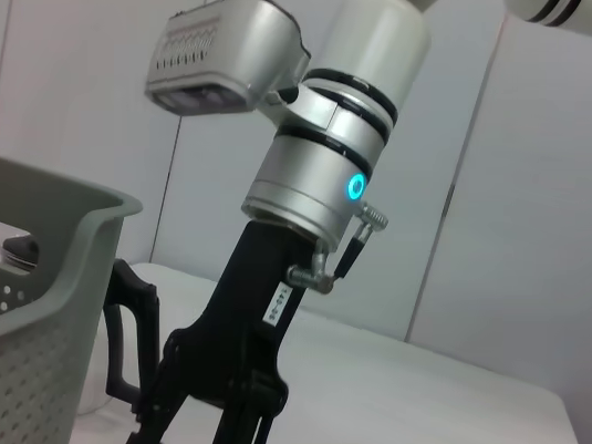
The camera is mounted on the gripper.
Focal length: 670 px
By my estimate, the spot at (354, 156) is 37.0cm from the camera.
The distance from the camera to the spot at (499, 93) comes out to 86.5cm.
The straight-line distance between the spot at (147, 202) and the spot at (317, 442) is 49.0cm.
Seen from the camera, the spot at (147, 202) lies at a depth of 94.4cm.
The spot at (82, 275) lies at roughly 29.8cm from the camera.
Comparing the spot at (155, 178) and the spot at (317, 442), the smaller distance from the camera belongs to the spot at (317, 442).
